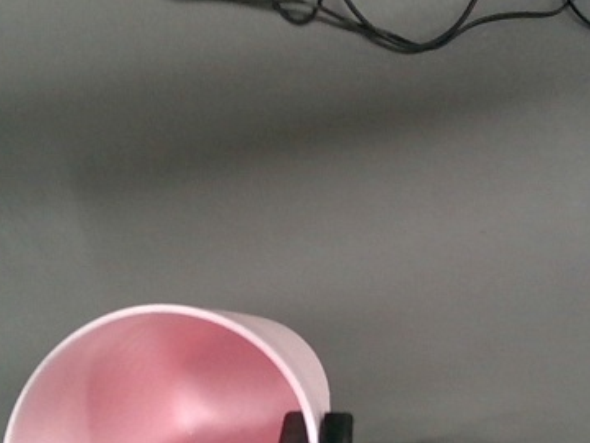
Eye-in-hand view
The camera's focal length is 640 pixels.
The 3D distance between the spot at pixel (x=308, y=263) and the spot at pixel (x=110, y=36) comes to 0.256 metres.
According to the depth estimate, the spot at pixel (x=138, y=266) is 0.563 metres from the camera.
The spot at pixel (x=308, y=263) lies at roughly 0.554 metres from the camera.
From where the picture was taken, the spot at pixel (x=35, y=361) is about 0.573 metres away.
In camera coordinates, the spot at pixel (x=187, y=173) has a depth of 0.556 metres.
